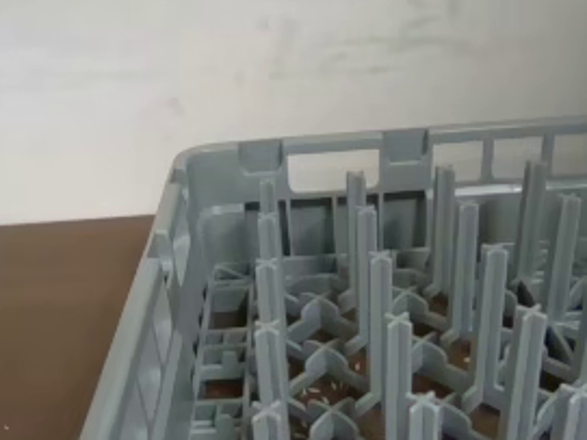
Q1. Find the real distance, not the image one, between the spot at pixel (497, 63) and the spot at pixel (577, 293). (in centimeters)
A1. 23.8

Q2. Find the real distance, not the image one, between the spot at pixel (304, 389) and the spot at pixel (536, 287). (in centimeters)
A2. 17.0

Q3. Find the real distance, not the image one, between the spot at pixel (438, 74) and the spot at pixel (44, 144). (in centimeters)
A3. 33.8

